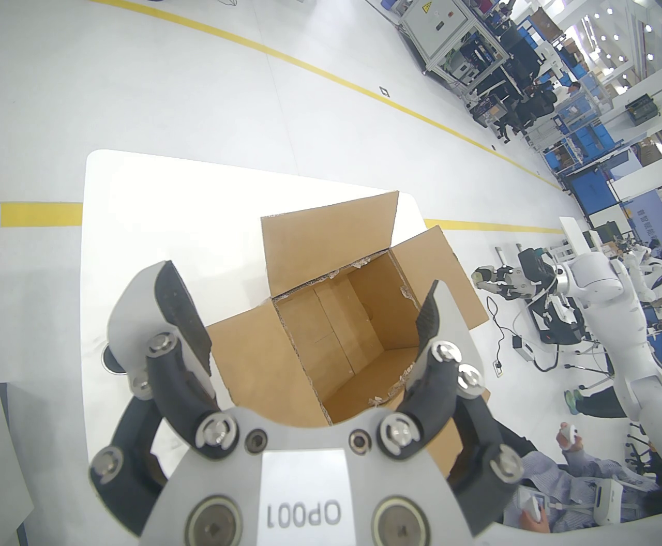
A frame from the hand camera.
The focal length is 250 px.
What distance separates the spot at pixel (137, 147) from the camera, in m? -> 1.130 m
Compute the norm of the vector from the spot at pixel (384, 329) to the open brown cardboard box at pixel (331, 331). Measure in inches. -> 5.6 in
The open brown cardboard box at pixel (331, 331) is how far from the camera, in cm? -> 56.5 cm
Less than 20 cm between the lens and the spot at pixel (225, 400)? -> nope
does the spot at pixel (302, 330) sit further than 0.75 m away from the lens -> nope
